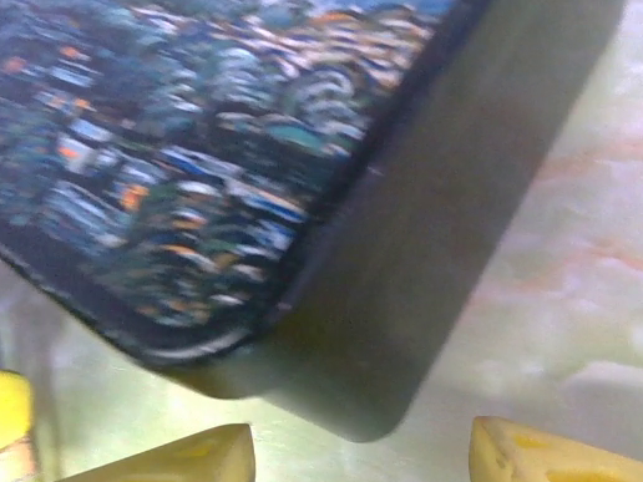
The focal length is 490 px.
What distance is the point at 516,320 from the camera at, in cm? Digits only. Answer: 12.4
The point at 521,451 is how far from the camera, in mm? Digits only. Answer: 73
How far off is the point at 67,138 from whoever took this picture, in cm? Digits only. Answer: 7.3
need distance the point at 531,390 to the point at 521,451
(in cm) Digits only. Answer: 4.8
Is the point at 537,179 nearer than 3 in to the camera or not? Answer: No
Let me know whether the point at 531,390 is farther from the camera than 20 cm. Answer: No
